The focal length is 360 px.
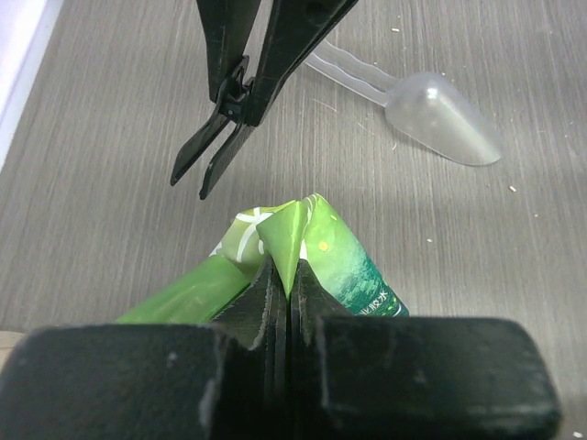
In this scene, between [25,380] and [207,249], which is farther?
[207,249]

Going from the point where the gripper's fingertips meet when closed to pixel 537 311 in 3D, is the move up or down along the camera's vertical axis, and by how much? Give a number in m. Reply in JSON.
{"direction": "down", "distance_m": 0.055}

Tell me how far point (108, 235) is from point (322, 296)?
0.944 ft

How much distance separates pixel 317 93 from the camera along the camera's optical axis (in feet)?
1.199

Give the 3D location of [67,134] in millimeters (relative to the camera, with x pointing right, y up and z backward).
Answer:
(-230, 89, -361)

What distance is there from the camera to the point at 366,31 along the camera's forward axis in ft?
1.279

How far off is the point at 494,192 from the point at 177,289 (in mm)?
296

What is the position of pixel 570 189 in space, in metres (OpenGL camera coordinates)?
(0.251, 0.030, -0.323)

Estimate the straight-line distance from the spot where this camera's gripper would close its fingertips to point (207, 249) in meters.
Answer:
0.183

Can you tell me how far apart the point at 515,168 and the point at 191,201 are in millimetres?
303

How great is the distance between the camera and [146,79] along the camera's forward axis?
37.9 centimetres

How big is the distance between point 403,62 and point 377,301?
0.296m

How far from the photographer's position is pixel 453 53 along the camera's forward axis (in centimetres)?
37.7

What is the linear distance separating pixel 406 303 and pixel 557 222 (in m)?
0.155

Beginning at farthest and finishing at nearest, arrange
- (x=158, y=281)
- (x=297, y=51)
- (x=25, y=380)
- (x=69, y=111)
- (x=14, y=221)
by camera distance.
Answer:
1. (x=69, y=111)
2. (x=14, y=221)
3. (x=158, y=281)
4. (x=297, y=51)
5. (x=25, y=380)

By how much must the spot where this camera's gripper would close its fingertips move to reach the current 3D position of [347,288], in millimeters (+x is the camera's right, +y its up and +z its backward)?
(27, -12, -16)

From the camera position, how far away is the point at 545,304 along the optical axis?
29.2 cm

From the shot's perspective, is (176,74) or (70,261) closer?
(70,261)

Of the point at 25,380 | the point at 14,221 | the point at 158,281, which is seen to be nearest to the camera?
the point at 25,380

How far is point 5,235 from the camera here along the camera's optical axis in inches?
12.94

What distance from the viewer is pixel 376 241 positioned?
12.37 inches

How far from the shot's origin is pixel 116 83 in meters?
0.379

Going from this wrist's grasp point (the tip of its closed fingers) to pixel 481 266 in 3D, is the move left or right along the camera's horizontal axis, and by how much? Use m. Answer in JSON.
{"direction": "right", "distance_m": 0.162}

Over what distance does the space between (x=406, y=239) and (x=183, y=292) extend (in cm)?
22.2

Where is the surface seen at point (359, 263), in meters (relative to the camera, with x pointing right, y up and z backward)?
(0.030, -0.019, -0.167)

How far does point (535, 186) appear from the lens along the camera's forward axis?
32.5 cm

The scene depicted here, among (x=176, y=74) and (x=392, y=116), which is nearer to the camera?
(x=392, y=116)
